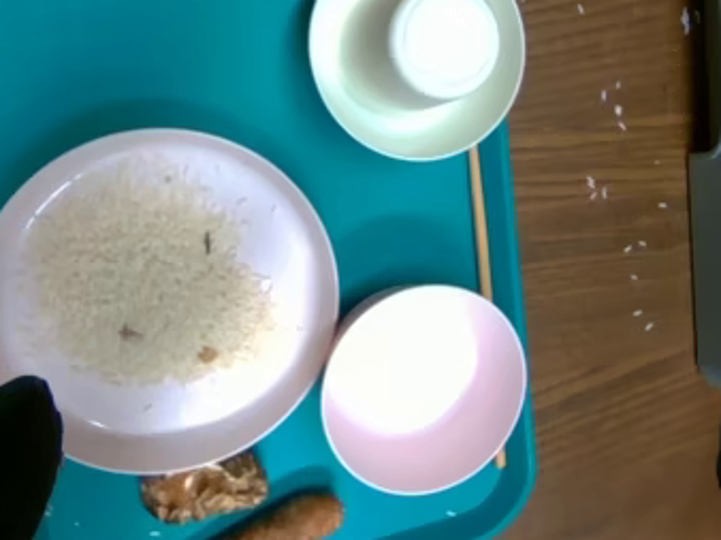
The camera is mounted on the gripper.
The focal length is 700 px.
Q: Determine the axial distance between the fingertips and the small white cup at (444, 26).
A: 25.2 centimeters
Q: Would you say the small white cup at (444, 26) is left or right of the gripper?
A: right
